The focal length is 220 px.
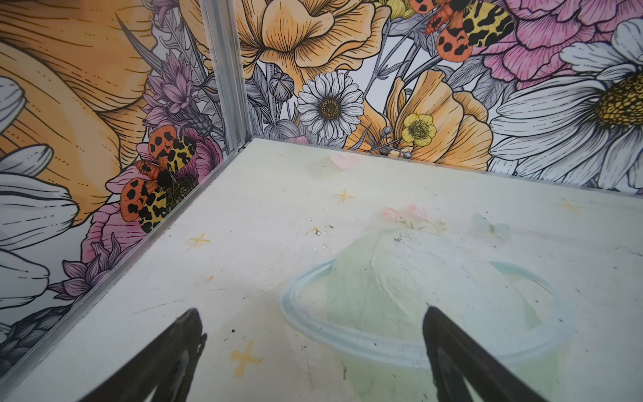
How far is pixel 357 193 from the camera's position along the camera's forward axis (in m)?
0.34

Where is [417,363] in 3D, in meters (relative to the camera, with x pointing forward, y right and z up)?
(0.180, 0.082, -0.126)

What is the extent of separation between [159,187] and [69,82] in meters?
0.15

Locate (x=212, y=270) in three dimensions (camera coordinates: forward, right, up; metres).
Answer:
(0.238, -0.108, -0.074)

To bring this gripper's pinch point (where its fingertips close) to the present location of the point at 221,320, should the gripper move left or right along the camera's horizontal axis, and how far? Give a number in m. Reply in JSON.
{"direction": "left", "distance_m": 0.083}

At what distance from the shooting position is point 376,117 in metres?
0.42

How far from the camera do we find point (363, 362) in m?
0.18

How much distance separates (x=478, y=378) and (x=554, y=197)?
42.6cm

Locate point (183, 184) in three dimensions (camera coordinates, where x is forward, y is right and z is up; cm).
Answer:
(38.1, -22.2, 1.6)

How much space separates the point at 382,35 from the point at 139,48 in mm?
336

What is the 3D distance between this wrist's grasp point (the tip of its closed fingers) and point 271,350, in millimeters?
119

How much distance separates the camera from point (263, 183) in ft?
1.16

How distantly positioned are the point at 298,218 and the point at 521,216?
308 millimetres

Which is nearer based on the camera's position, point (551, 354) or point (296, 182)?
point (551, 354)

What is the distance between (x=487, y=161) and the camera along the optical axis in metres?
0.41

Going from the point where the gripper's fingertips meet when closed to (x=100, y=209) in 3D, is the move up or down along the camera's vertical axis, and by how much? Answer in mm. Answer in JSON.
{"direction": "up", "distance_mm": 34}

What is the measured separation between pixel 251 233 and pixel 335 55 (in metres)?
0.31

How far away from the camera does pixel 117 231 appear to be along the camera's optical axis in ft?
0.95

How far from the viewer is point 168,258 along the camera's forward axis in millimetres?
249

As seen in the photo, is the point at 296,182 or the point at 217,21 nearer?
the point at 296,182

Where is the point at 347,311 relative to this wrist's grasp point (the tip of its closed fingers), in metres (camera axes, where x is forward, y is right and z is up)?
(0.115, 0.031, -0.050)

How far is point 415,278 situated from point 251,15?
0.45 meters

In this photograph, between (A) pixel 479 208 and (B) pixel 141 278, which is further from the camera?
(A) pixel 479 208

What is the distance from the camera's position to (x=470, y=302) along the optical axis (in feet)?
0.72

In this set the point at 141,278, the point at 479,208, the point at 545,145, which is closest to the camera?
the point at 141,278

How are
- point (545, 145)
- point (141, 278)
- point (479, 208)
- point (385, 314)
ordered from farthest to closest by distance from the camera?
point (545, 145), point (479, 208), point (141, 278), point (385, 314)

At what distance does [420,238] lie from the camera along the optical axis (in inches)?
10.92
